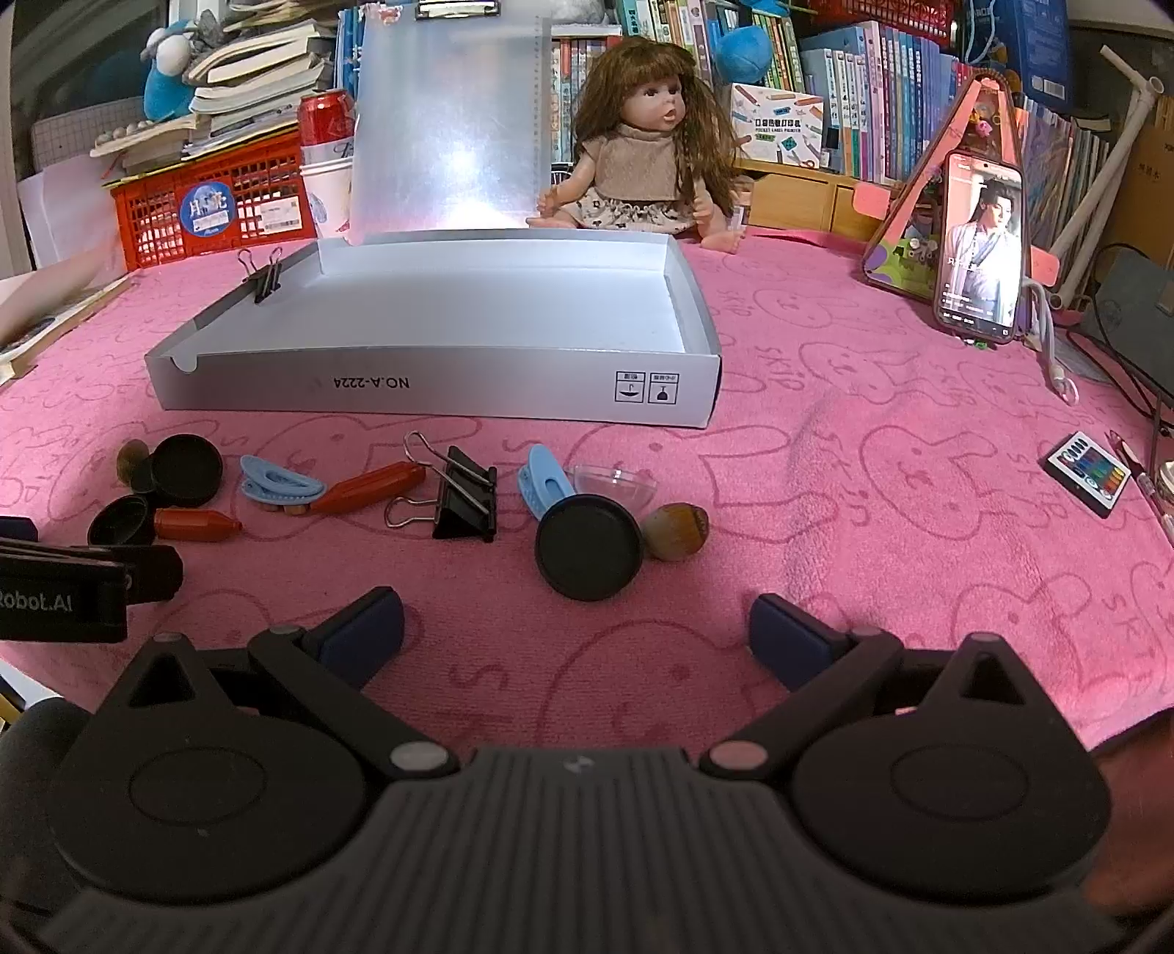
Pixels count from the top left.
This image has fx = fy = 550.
1. Were the brown stone at (674, 530) and the black binder clip at (467, 503) swapped, would the camera then see the brown stone at (674, 530) to the left or right of the black binder clip at (467, 503)?
left
2. If you traced a finger across the picture starting from its left side, would it hit the black binder clip at (467, 503) after the brown stone at (674, 530)?
no
